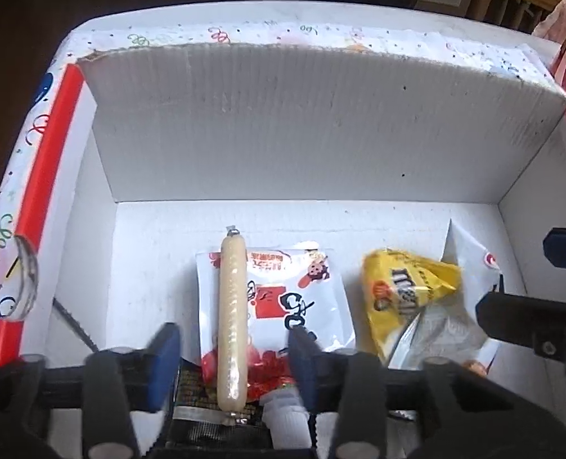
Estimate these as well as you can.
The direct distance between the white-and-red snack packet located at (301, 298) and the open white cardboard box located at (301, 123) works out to 8.8 cm.
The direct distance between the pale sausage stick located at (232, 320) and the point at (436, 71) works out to 15.4 cm.
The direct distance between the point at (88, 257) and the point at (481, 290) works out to 19.3 cm.
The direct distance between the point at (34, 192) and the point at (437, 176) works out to 22.7 cm.
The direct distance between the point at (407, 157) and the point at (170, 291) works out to 15.7 cm.
